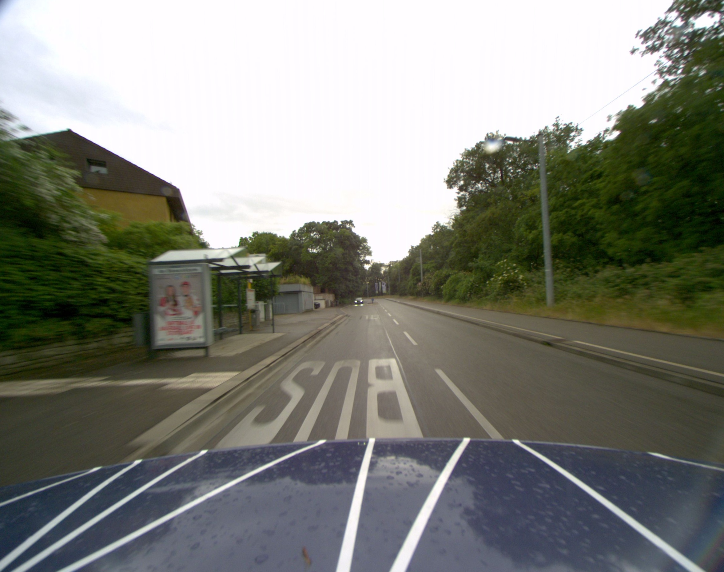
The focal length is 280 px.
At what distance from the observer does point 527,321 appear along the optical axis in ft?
40.0

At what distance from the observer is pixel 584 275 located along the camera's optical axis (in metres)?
15.7

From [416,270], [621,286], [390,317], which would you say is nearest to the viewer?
[621,286]

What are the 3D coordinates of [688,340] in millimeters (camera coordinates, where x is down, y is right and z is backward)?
(1337, 8016, -6496)

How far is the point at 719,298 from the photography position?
7.38 meters

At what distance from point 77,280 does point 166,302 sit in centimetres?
225

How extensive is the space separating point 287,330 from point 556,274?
51.0ft

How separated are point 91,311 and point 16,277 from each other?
1.75 m

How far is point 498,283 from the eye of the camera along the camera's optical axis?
20.5m

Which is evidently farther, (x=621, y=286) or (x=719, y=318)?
(x=621, y=286)

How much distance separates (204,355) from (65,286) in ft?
10.9

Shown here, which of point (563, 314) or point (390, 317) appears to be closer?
point (563, 314)

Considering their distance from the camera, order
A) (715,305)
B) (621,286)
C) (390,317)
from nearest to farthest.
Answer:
(715,305)
(621,286)
(390,317)

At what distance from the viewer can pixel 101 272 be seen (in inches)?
302

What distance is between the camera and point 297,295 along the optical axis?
30.0 metres

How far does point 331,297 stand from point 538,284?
37.1 meters

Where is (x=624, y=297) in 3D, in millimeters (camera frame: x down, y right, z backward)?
(436, 10101, -10355)

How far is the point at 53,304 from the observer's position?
21.3 feet

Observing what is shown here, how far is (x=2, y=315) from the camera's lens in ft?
18.5

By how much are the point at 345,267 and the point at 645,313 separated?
56.0 metres

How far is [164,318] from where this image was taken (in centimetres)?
689

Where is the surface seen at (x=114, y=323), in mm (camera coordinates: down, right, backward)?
(1051, -6904, -8081)

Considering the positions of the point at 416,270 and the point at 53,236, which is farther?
the point at 416,270
